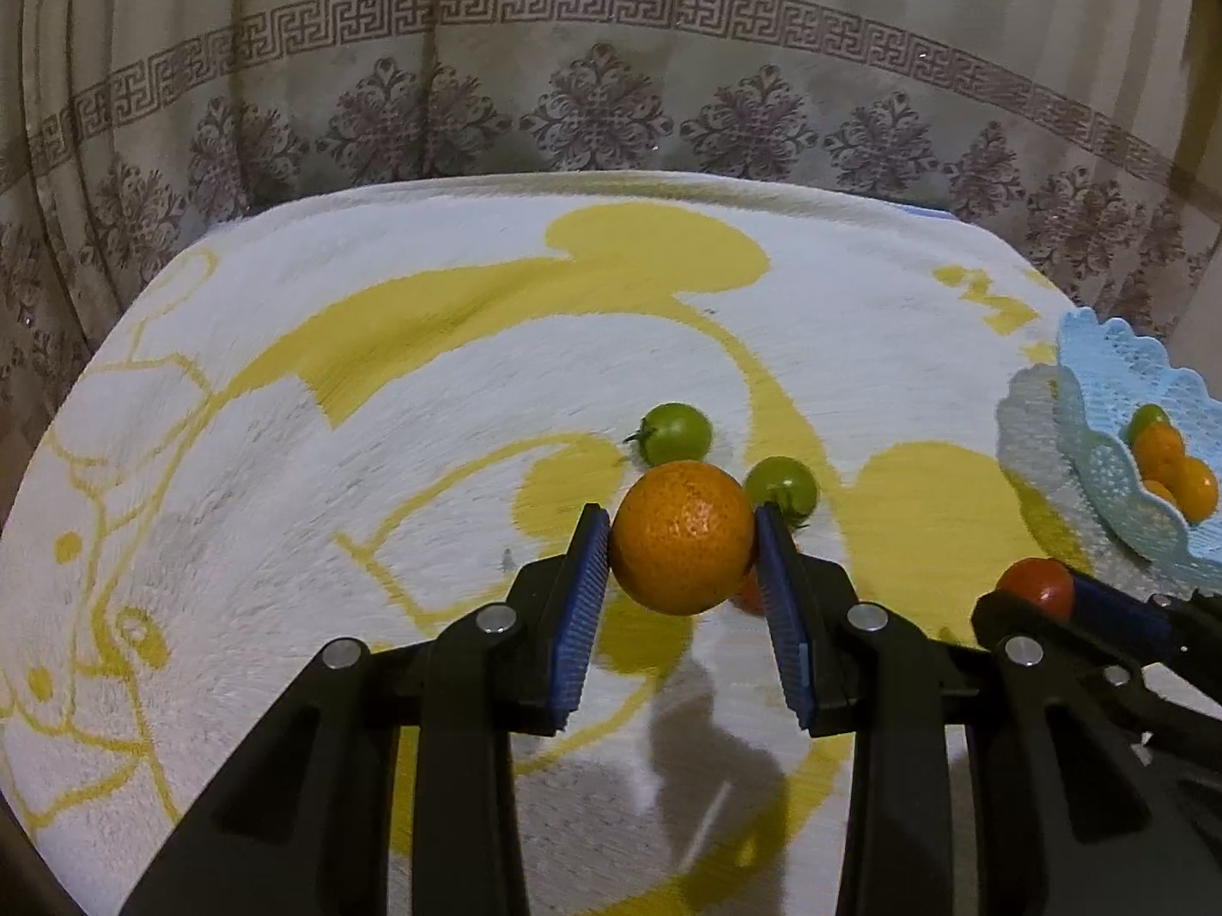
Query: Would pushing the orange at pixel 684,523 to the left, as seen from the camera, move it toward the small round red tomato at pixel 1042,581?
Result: no
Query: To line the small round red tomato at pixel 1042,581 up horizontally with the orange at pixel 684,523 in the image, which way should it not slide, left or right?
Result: right
